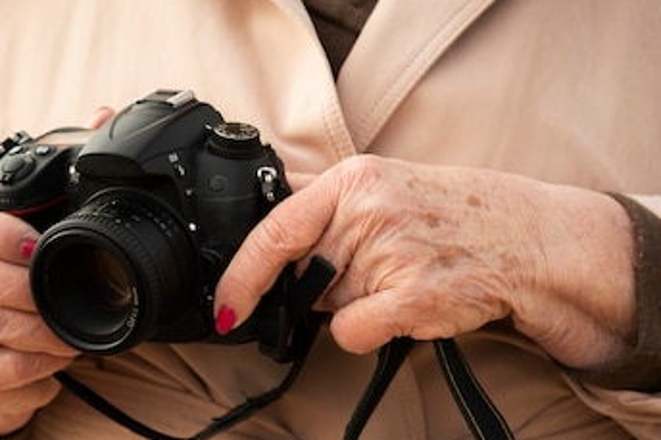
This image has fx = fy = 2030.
What is the distance between the camera and the lens barrel? Roughly is fine. About 915 mm.
is the lens barrel over 30 mm wide yes
